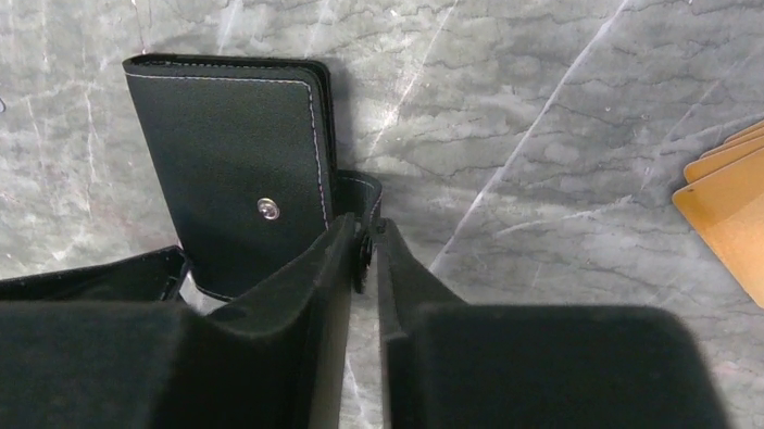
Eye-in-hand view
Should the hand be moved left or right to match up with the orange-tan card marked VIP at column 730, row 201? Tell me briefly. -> The orange-tan card marked VIP at column 730, row 201? right.
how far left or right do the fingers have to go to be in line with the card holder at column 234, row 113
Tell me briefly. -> 43 millimeters left.
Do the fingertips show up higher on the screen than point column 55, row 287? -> Yes.
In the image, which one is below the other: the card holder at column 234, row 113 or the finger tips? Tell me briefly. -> In the image, the finger tips are below the card holder at column 234, row 113.
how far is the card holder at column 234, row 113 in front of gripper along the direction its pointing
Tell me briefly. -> Around 31 millimeters to go.
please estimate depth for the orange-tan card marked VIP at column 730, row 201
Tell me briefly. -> 138 millimeters, roughly.
